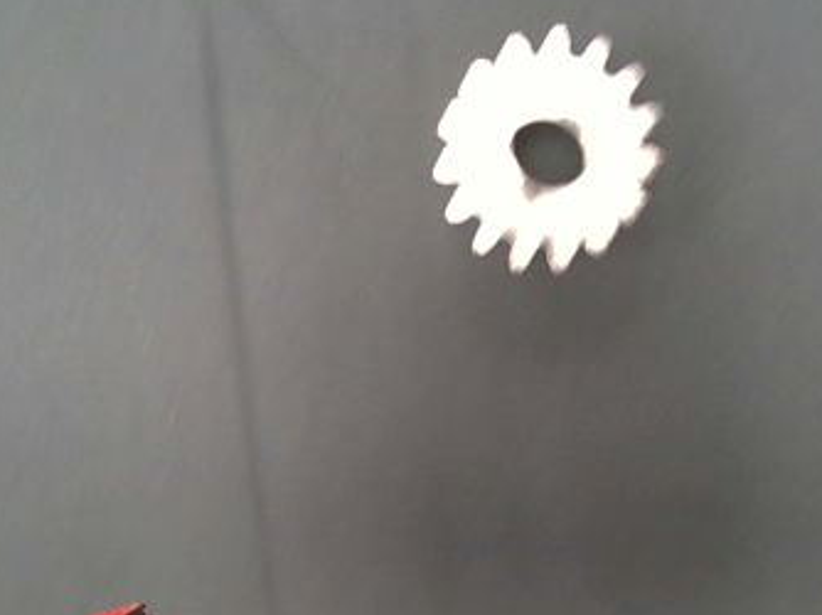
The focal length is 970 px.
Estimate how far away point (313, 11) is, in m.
0.212
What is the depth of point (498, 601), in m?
0.246
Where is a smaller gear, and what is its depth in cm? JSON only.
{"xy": [525, 92], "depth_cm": 20.4}
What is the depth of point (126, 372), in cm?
23.5
